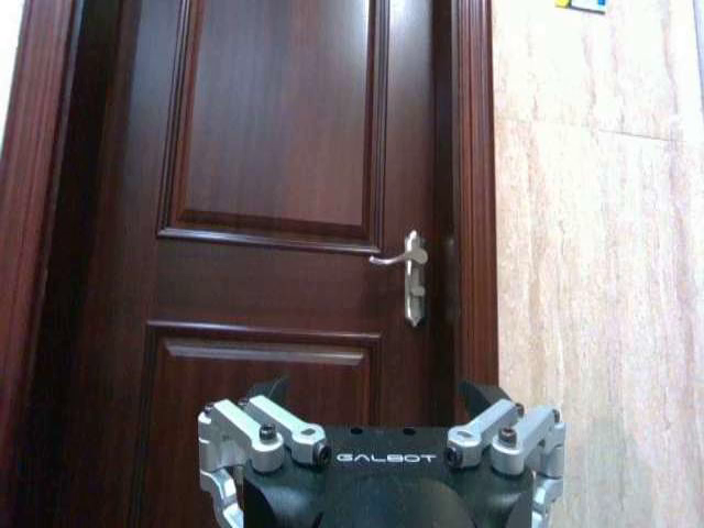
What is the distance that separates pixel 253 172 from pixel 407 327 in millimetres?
390

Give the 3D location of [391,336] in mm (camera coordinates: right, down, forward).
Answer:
(69, 102, 717)

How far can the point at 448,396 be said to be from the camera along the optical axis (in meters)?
0.649

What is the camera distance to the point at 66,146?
57.8 cm

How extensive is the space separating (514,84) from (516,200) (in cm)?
18.3

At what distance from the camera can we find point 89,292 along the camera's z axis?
2.094 feet

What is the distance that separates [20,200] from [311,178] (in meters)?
0.467

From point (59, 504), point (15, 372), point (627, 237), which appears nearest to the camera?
point (15, 372)

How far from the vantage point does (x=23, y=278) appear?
1.733 ft

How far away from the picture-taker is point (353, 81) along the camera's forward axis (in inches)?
30.56

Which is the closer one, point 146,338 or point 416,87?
point 146,338

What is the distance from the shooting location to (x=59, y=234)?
1.877 feet

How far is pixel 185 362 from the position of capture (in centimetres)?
65.3

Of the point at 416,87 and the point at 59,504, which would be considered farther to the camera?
the point at 416,87

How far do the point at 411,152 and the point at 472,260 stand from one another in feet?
0.783

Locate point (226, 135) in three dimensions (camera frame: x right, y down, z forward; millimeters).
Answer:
(-264, -201, 717)

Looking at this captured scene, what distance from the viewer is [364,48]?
0.791m

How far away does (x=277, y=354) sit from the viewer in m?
0.680

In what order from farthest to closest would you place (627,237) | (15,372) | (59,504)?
(627,237)
(59,504)
(15,372)

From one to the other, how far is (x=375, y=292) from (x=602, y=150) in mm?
512

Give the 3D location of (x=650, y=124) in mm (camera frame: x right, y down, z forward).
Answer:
(619, -227, 745)

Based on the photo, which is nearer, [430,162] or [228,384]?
[228,384]

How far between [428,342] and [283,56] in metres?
0.546
